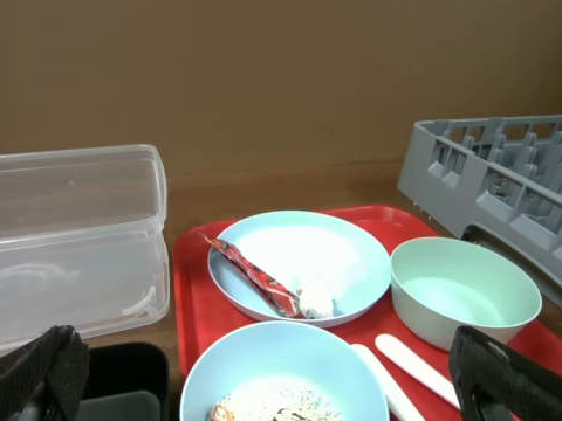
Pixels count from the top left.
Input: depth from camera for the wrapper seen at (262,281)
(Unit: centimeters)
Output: 36.5
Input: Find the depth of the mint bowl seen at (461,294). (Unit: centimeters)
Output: 37.1
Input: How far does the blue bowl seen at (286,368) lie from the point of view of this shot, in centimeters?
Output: 26.4
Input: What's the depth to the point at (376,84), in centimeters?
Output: 62.0
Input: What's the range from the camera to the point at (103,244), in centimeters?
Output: 27.9
